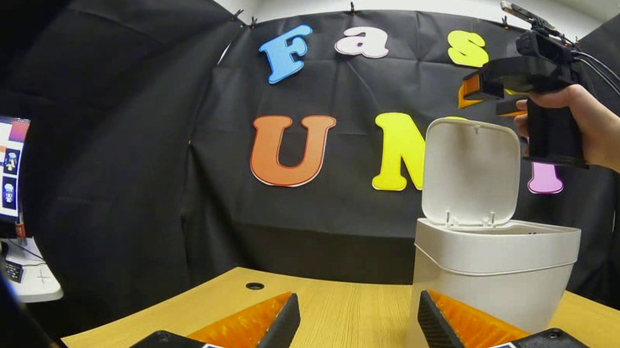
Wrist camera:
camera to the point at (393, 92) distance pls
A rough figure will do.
Approx. 81 cm.
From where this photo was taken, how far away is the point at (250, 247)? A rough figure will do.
Approx. 79 cm.
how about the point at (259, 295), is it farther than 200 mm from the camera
Yes.
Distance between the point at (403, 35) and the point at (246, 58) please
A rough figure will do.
Approx. 67 cm.
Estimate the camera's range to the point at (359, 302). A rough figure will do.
Approx. 54 cm.
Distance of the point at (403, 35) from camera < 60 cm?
No.
